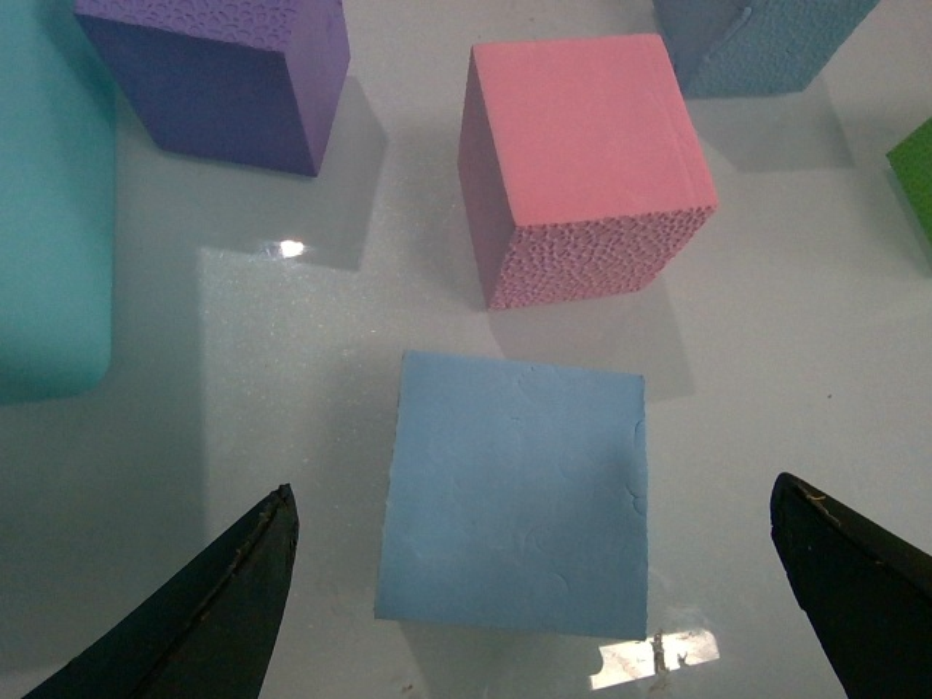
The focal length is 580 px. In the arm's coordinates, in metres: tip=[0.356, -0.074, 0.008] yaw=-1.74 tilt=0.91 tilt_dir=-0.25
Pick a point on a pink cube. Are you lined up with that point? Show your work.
Pink cube: pixel (583, 162)
Going straight down, the gripper lands at: (491, 501)
Error right in the image ~ 0.023 m
Error up in the image ~ 0.089 m
Image right, in the arm's axes = (cos(yaw), sin(yaw)) = (cos(-1.74), sin(-1.74)) = (-0.168, -0.986)
Image up, in the arm's axes = (-sin(yaw), cos(yaw)) = (0.986, -0.168)
Move = error right * image right + error up * image up = 0.023 * (-0.168, -0.986) + 0.089 * (0.986, -0.168) = (0.084, -0.038) m
Target = tip + move = (0.356, -0.074) + (0.084, -0.038) = (0.440, -0.112) m
Distance to move = sqrt(0.084**2 + (-0.038)**2) = 0.092 m
Lined up (within 0.02 m)? 0.092 >= 0.02, so no
